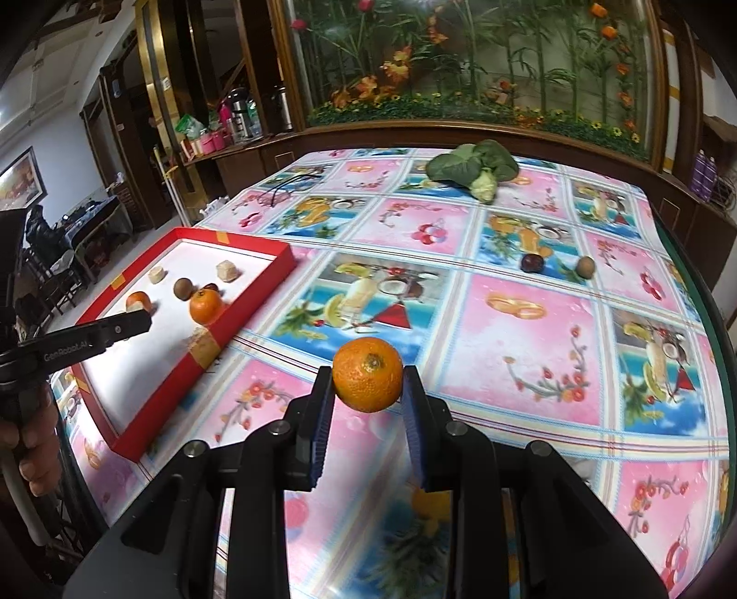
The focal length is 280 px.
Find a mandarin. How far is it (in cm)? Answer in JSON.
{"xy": [367, 374], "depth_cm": 10.2}
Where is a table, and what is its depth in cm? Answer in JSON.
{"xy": [529, 349], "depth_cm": 18.0}
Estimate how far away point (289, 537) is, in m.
0.112
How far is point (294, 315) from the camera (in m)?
0.240
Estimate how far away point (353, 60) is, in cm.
96.3
